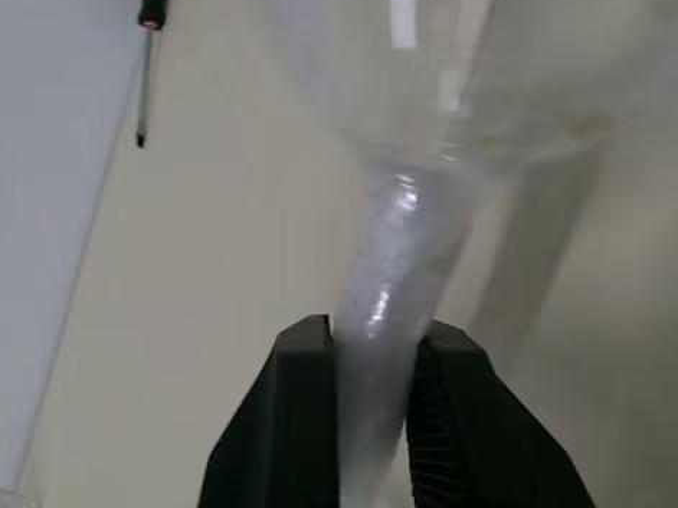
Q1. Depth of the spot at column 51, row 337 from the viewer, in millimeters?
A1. ~464 millimeters.

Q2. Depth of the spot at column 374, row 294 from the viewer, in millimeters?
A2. ~79 millimeters.

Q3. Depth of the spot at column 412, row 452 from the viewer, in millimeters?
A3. ~80 millimeters.

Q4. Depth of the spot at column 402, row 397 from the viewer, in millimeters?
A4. ~83 millimeters.

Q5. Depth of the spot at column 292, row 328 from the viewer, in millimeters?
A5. ~87 millimeters.

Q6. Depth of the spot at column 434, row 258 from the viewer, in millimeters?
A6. ~83 millimeters.

